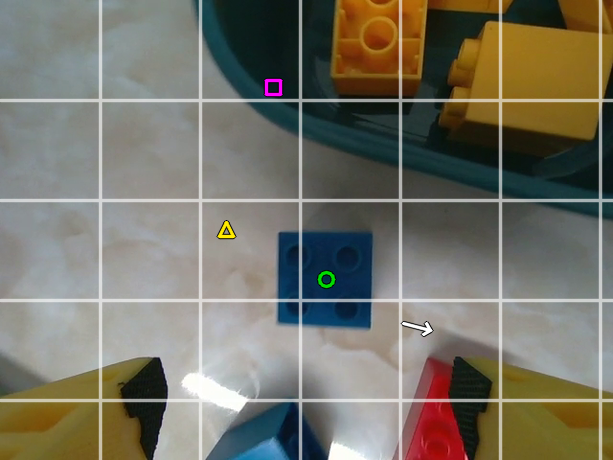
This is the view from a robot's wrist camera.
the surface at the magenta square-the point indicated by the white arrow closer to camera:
the surface at the magenta square
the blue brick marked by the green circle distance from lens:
12.3 centimetres
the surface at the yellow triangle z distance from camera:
17.0 centimetres
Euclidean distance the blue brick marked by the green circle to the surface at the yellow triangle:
6.5 centimetres
